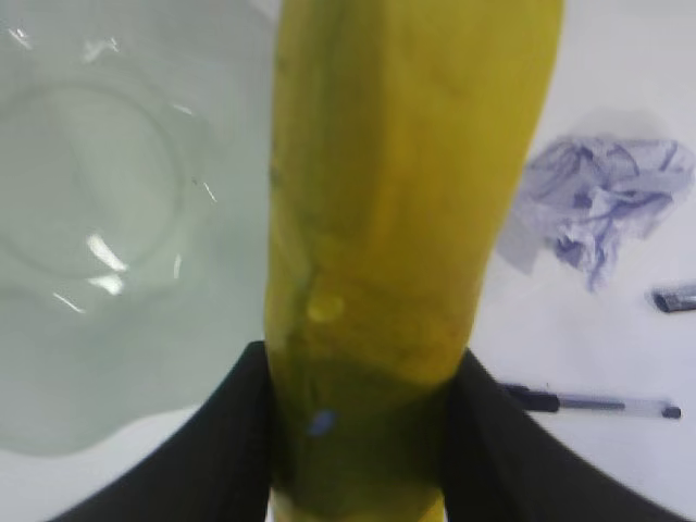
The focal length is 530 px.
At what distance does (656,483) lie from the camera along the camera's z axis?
33.1cm

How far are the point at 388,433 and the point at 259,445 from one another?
2.4cm

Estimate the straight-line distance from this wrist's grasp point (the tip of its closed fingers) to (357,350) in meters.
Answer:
0.032

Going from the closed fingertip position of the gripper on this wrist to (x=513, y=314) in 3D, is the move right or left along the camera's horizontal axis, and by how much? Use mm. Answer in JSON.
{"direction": "right", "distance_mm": 92}

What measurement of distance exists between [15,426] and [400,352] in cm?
24.3

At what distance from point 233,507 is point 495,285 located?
0.815 ft

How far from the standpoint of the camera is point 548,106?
302 mm

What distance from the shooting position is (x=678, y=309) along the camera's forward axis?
32.6 centimetres

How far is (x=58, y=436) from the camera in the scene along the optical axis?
26.0 cm

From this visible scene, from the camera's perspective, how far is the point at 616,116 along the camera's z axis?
1.024 ft

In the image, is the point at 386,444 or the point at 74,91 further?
the point at 74,91

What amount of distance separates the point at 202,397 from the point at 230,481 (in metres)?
0.214

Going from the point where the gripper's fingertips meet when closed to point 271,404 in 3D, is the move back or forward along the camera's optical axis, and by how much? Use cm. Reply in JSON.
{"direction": "back", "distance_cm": 2.0}

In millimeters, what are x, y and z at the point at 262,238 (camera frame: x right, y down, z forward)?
(-44, -2, 273)

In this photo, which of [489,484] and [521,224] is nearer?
[489,484]

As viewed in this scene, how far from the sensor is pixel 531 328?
30.8 centimetres

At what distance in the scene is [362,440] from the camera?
10.0 cm

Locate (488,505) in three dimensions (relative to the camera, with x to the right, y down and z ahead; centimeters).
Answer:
(2.0, 3.7, 7.6)

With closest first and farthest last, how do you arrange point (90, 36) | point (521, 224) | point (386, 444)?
point (386, 444), point (90, 36), point (521, 224)

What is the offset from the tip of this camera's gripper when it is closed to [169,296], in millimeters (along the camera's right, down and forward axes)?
(-91, -5, 144)

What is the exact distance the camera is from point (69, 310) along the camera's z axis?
25.6 centimetres

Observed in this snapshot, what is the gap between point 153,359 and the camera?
26.6 centimetres

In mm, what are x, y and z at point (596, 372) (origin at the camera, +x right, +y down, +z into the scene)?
(146, 76, 318)

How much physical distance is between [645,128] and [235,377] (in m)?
0.306

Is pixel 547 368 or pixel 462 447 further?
pixel 547 368

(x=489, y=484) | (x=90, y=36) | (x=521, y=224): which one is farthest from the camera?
(x=521, y=224)
